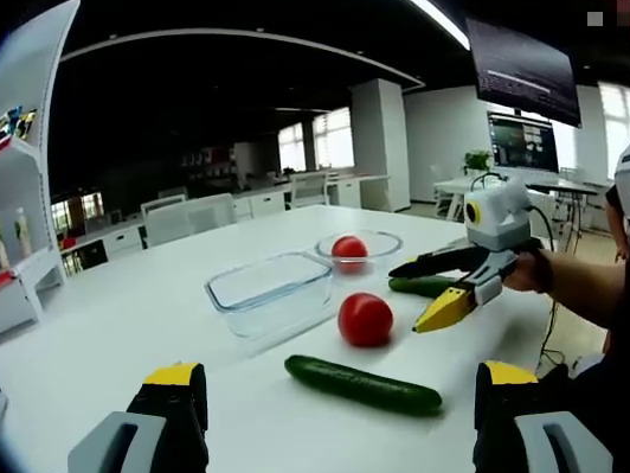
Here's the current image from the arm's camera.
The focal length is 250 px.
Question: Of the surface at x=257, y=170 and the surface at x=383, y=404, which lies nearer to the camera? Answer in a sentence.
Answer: Depth-wise, of the surface at x=257, y=170 and the surface at x=383, y=404, the nearer is the surface at x=383, y=404.

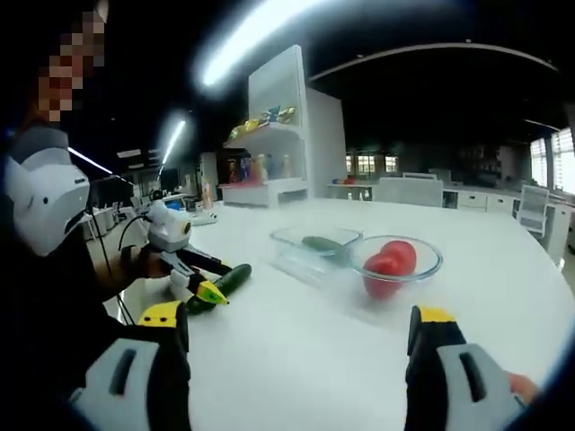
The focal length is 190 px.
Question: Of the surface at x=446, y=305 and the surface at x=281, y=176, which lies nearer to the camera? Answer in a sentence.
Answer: Depth-wise, of the surface at x=446, y=305 and the surface at x=281, y=176, the nearer is the surface at x=446, y=305.

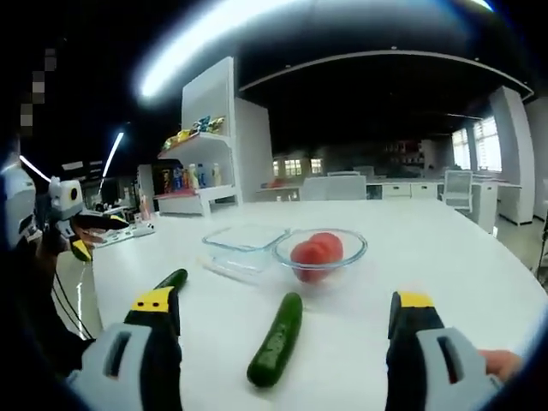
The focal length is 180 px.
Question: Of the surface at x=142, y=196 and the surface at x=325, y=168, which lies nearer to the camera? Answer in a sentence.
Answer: Depth-wise, of the surface at x=142, y=196 and the surface at x=325, y=168, the nearer is the surface at x=142, y=196.

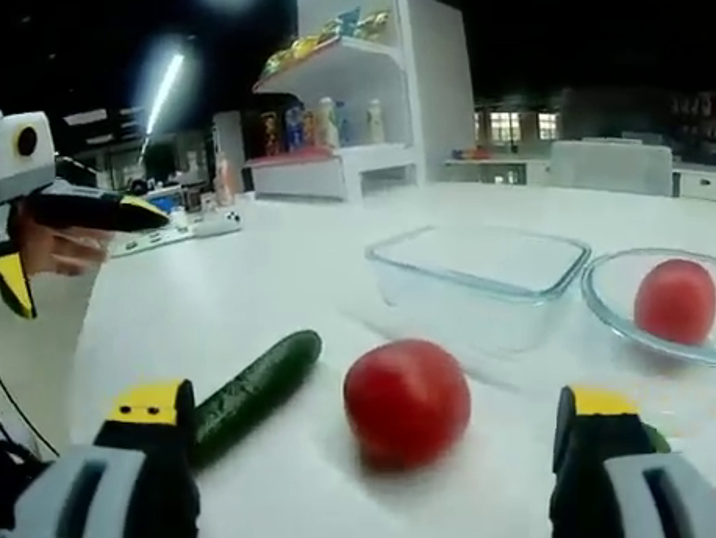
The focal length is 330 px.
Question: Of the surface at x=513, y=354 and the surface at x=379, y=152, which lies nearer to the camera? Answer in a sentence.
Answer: Depth-wise, of the surface at x=513, y=354 and the surface at x=379, y=152, the nearer is the surface at x=513, y=354.

